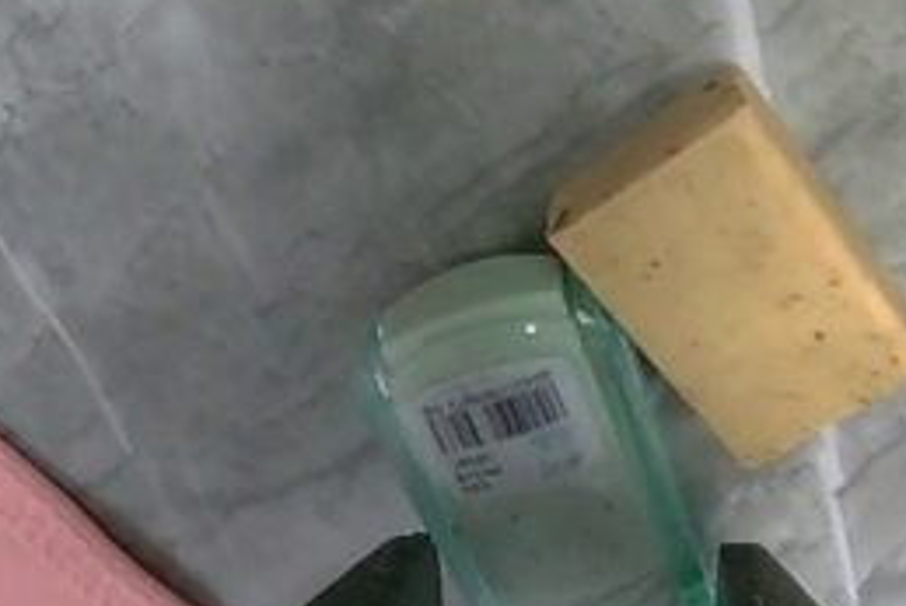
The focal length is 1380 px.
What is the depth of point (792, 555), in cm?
16.0
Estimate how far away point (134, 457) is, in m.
0.153
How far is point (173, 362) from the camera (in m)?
0.147
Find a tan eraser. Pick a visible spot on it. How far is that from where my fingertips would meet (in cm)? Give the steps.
Where the fingertips would meet: pixel (569, 567), depth ≈ 14.9 cm
Tan eraser: pixel (704, 229), depth ≈ 12.3 cm
Forward = object depth − fingertip depth = 12.3 − 14.9 = -2.6 cm
Right of the fingertips ≈ 1.3 cm
Down from the fingertips ≈ -3.3 cm
Total distance = √(forward² + right² + down²) = √((-2.6)² + 1.3² + (-3.3)²) = 4.4 cm
